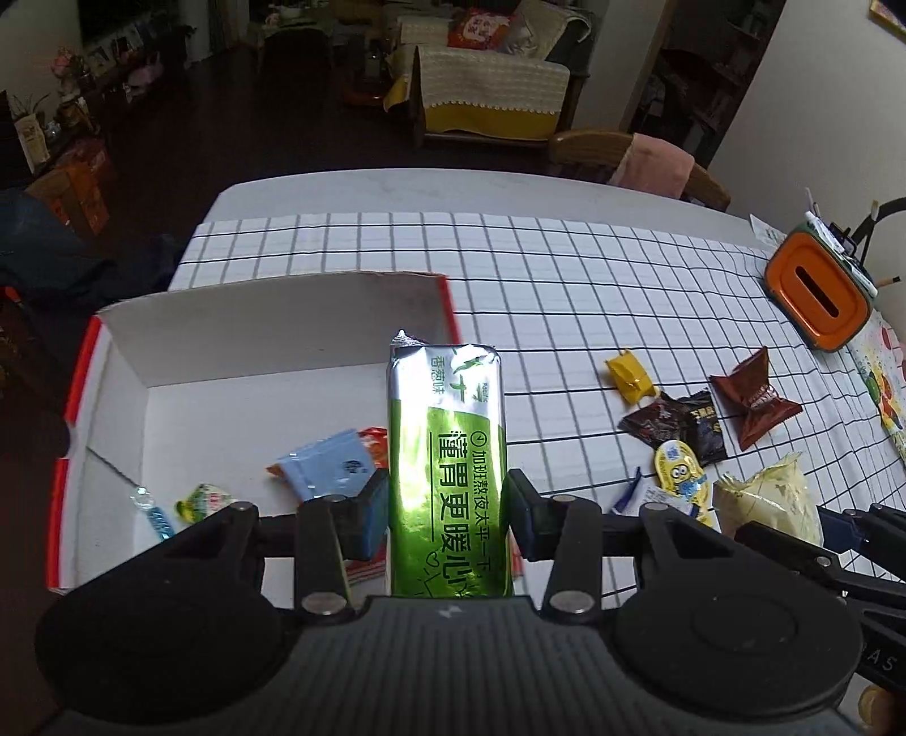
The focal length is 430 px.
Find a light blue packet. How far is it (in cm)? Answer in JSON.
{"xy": [325, 462], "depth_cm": 27.4}
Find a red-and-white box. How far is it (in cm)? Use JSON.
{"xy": [272, 316], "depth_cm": 29.9}
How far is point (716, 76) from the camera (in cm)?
207.3
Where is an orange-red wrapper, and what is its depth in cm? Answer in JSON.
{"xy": [373, 439], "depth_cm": 30.6}
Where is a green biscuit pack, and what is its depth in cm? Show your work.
Position in the image: (447, 470)
Edge pixels: (391, 467), (506, 465)
Size in the image = √((506 − 391)² + (467 − 465)²) = 115 px
Actual size ≈ 3.9 cm
Depth = focal length × actual size / size in the image = 430 × 3.9 / 115 = 14.6 cm
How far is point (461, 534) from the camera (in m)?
0.134
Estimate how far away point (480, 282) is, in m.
0.448
